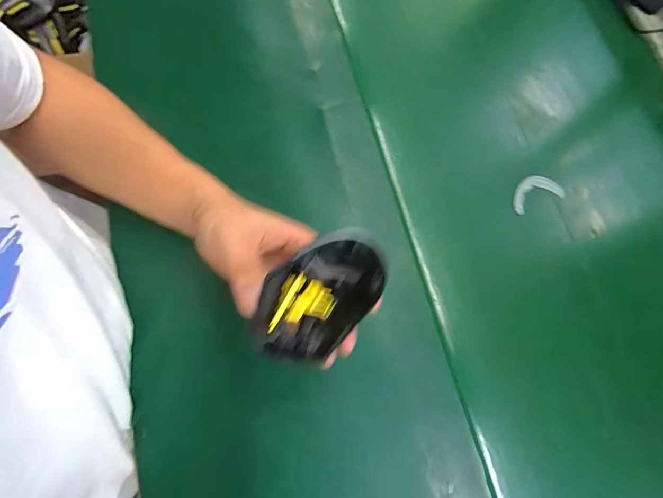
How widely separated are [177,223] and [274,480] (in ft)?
0.82

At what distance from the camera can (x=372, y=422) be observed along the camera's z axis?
0.34 metres

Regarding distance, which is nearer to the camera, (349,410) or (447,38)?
(349,410)

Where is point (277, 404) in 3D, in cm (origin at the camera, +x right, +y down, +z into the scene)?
(-5.2, 14.8, 34.8)

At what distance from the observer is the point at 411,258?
0.40 metres

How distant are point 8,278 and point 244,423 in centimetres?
22.5

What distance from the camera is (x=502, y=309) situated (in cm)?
72.3

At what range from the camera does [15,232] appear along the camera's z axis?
8.35 inches

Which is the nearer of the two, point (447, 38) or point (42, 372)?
point (42, 372)

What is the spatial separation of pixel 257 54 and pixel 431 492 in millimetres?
516

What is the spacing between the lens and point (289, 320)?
0.844 feet

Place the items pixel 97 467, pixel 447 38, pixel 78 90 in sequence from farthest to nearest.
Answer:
1. pixel 447 38
2. pixel 78 90
3. pixel 97 467

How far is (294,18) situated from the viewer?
0.47 m

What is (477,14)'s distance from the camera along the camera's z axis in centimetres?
64.9

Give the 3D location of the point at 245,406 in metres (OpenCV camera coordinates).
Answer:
(-0.082, 0.150, 0.349)

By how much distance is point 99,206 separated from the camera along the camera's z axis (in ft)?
1.46

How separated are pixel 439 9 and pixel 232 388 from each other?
728 millimetres

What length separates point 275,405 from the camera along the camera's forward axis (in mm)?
348

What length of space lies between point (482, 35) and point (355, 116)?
1.317ft

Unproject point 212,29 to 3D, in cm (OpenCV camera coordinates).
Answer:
(-15.7, -28.9, 48.2)

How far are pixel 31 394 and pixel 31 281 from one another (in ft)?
0.26

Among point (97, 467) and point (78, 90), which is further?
point (78, 90)

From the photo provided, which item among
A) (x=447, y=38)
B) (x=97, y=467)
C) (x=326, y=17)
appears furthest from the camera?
(x=447, y=38)
